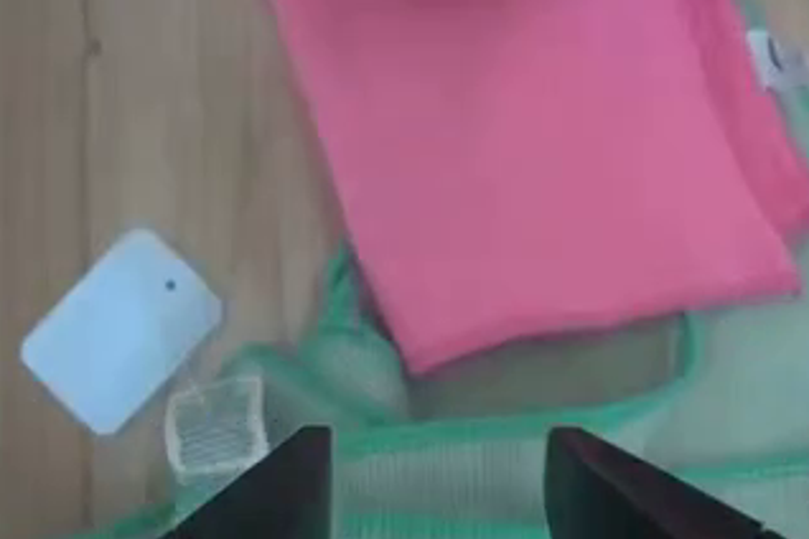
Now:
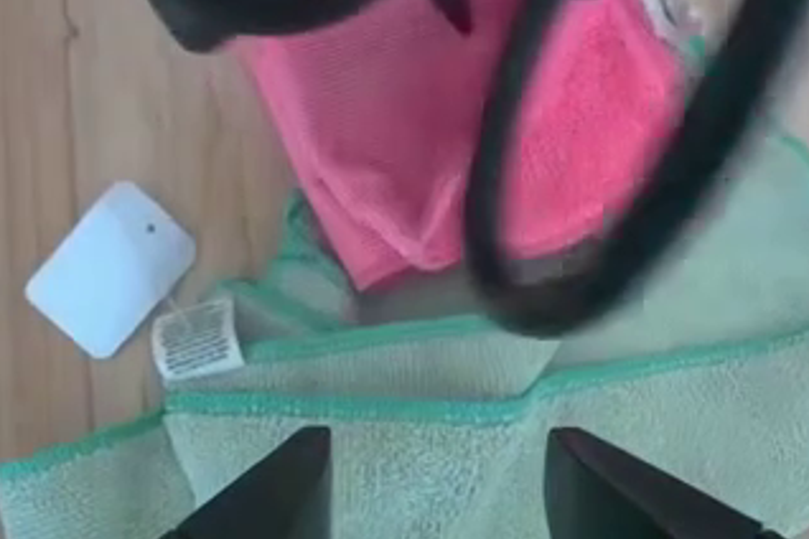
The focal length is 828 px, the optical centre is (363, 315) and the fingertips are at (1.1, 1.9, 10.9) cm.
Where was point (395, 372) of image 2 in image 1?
[454, 486]
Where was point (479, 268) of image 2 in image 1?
[560, 350]
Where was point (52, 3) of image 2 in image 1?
[70, 14]
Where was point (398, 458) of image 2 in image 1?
out of view
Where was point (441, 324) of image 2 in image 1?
[510, 422]
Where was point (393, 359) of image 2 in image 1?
[451, 467]
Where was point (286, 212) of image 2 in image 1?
[330, 275]
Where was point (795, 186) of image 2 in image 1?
out of view
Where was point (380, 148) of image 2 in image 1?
[446, 191]
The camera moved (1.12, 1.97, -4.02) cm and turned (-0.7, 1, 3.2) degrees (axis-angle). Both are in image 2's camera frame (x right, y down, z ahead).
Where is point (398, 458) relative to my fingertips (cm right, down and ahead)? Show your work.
Same point in image 1: out of view, so can't triangulate
Estimated depth ~ 25.4 cm
Right of the camera = (x - centre x) * depth / focal length = (398 - 363) * 25.4 / 828 = 1.1 cm
Down from the camera = (y - centre y) * depth / focal length = (458 - 315) * 25.4 / 828 = 4.4 cm
From the fingertips = (right, down, depth) - fingertips = (1.1, 4.4, 25.4) - (1.1, 1.9, 10.9) = (0.0, 2.5, 14.5) cm
If I closed now, would that point be between the fingertips? no
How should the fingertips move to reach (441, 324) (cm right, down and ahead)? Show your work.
Same point in image 1: (510, 422)
Lens distortion: small
With the camera's turn undone = (510, 422) rotated by (0.7, -1, -3.2) degrees = (500, 404)
Parallax in y = 404 - 324 = 80 px
Pixels from centre = 404 - 315 = 89 px
Depth = (focal length * move down - pixels from centre * move ahead) / parallax = (828 * 1.97 - 89 * (-4.02)) / 80 = (1631.16 - (-357.78)) / 80 = 1988.94 / 80 = 24.9 cm
Right of the camera = (x - centre x) * depth / focal length = (441 - 363) * 24.9 / 828 = 2.3 cm
Down from the camera = (y - centre y) * depth / focal length = (324 - 315) * 24.9 / 828 = 0.3 cm
From the fingertips = (right, down, depth) - fingertips = (2.3, 0.3, 24.9) - (1.1, 1.9, 10.9) = (1.2, -1.6, 14.0) cm
If I closed now, would that point be between the fingertips? no
